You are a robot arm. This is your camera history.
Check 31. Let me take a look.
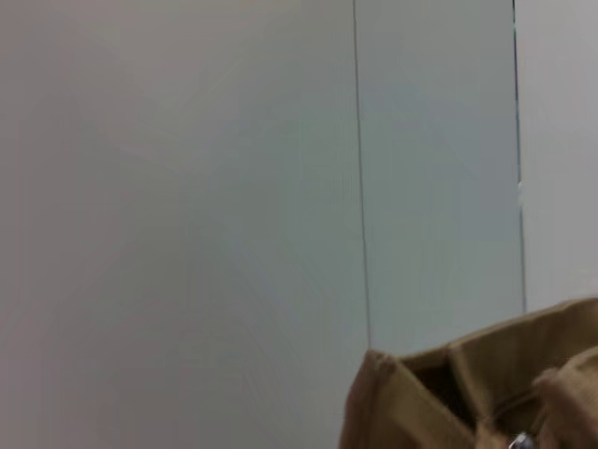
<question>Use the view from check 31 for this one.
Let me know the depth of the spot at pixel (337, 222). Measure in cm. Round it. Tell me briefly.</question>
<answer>Depth: 63 cm.</answer>
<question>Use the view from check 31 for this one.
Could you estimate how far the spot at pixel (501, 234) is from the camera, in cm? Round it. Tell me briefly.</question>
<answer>Approximately 87 cm.</answer>
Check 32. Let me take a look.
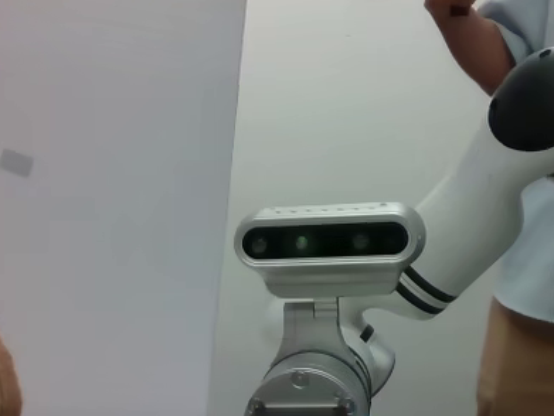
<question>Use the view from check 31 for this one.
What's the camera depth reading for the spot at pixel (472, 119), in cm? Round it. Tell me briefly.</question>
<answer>Roughly 81 cm from the viewpoint.</answer>
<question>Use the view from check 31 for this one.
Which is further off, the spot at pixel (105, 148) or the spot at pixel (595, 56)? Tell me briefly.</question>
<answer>The spot at pixel (595, 56) is farther.</answer>
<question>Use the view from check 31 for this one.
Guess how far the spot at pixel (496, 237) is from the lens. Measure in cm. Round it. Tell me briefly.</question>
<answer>About 86 cm.</answer>
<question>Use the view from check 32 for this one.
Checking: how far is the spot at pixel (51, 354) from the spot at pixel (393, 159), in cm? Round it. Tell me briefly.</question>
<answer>About 133 cm apart.</answer>
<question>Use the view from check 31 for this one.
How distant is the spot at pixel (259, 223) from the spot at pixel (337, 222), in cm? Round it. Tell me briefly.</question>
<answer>Around 11 cm, point to point.</answer>
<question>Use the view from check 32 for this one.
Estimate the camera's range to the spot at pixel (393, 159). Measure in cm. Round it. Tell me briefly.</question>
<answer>Maybe 203 cm.</answer>
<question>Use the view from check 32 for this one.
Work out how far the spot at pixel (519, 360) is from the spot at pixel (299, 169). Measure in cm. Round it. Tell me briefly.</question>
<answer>approx 107 cm</answer>
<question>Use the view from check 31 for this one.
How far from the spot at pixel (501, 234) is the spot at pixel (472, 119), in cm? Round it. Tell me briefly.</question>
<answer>Straight line: 18 cm.</answer>
